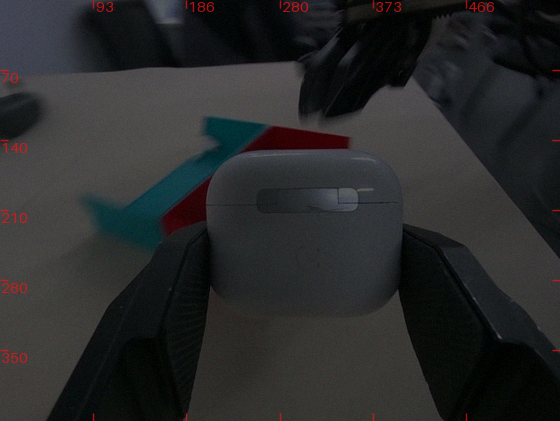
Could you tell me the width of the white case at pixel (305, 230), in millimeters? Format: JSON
{"estimate_mm": 51}
